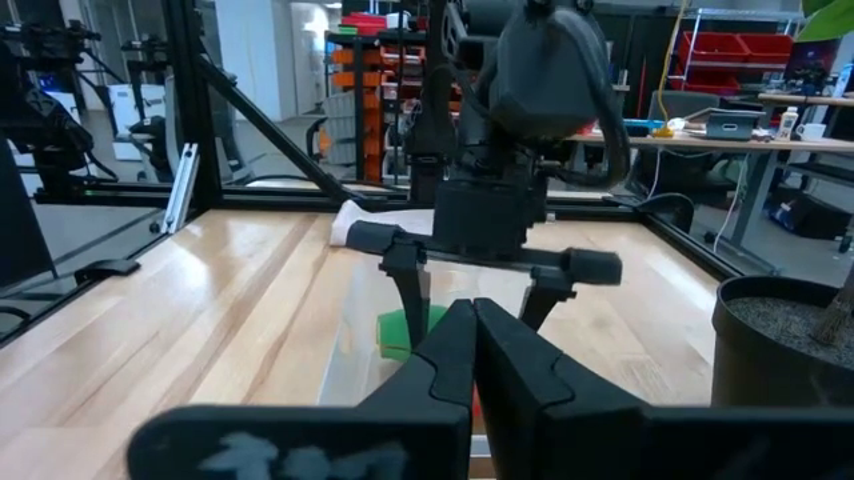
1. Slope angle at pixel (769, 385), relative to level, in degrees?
81 degrees
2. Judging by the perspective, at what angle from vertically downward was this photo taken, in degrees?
66 degrees
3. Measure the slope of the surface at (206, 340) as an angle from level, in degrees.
0 degrees
